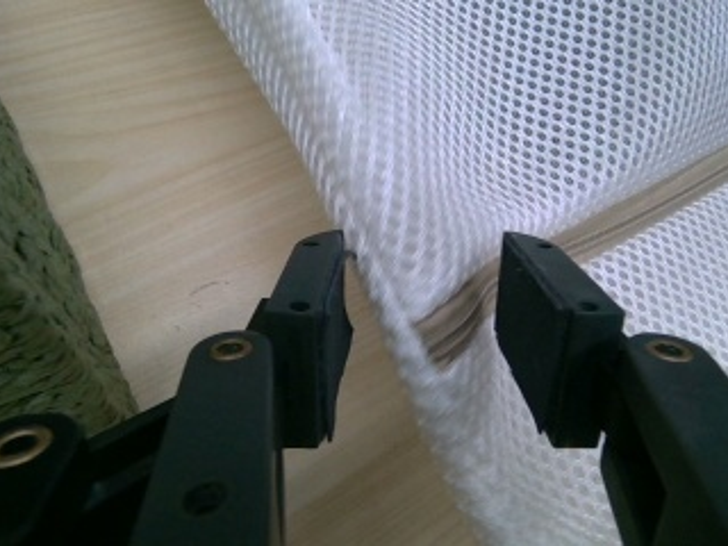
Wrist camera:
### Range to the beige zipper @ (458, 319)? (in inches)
I'd estimate 4.9 in.

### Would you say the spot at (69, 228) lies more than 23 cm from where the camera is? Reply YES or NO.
NO

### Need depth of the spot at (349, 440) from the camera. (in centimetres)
I'd say 14.4 cm.

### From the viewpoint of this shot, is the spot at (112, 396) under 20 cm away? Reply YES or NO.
YES

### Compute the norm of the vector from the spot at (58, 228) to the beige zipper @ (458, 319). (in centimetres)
Just about 12.2 cm.

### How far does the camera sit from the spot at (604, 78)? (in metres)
About 0.184 m from the camera.

